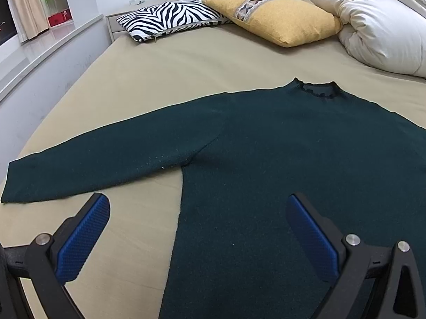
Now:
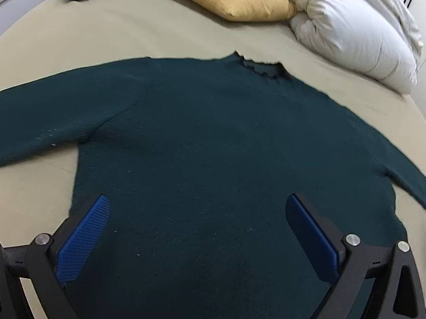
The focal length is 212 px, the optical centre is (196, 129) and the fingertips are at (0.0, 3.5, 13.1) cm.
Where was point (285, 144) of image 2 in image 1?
[342, 155]
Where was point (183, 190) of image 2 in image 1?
[263, 197]
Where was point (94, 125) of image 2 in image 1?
[194, 152]
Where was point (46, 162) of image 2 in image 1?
[154, 182]
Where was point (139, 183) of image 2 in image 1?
[232, 193]
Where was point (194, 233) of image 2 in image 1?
[272, 229]
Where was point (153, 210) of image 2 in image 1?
[242, 212]
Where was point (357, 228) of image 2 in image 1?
[407, 222]
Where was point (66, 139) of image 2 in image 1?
[172, 163]
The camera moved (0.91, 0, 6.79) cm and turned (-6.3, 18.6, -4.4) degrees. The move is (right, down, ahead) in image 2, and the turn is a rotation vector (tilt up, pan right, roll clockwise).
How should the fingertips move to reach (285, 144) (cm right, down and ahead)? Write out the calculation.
In image 1: (342, 155)
Lens distortion: too large to triangulate
Depth by eye: about 25.6 cm
Right of the camera: about 11.4 cm
Down from the camera: about 1.9 cm
Offset = (right, down, depth) - fingertips = (11.4, 1.9, 25.6) - (0.0, 3.5, 13.1) = (11.4, -1.6, 12.5) cm
Between the fingers? no
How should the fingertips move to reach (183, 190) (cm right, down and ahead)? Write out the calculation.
In image 1: (263, 197)
Lens distortion: too large to triangulate
Depth by eye: about 18.8 cm
Right of the camera: about -1.3 cm
Down from the camera: about 5.6 cm
Offset = (right, down, depth) - fingertips = (-1.3, 5.6, 18.8) - (0.0, 3.5, 13.1) = (-1.3, 2.1, 5.7) cm
Between the fingers? no
